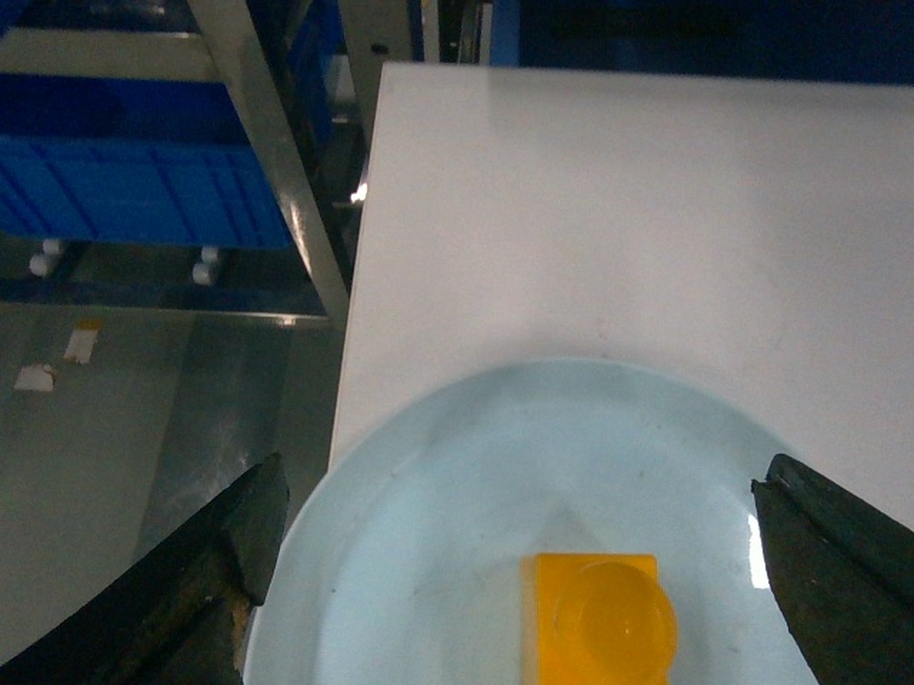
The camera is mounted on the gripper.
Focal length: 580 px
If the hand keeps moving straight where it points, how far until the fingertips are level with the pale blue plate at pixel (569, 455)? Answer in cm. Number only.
7.2

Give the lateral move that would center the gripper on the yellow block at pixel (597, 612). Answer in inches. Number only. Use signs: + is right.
+0.7

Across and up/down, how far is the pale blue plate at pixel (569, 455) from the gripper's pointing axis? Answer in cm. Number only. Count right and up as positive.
[+2.5, -5.5]

